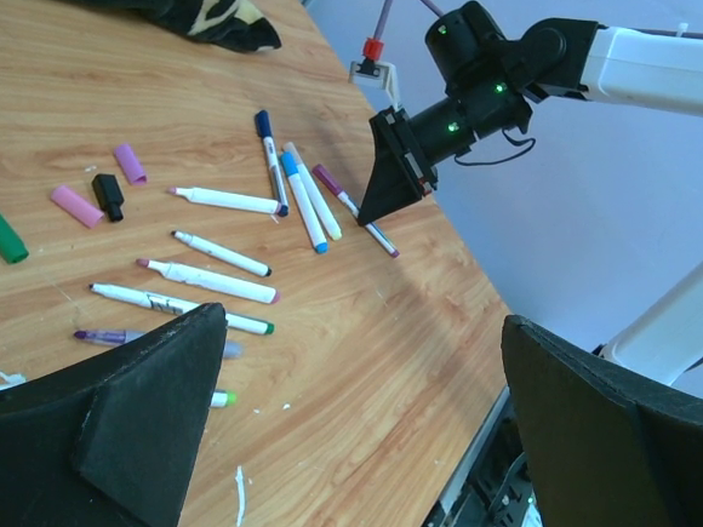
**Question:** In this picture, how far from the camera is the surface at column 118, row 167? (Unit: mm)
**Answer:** Approx. 353mm

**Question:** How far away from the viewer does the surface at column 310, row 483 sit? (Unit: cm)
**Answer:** Approx. 32.3cm

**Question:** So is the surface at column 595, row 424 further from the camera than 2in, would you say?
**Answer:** Yes

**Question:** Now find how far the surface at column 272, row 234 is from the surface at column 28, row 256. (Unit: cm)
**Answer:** Approx. 19.8cm

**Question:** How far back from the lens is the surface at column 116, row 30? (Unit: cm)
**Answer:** Approx. 43.5cm

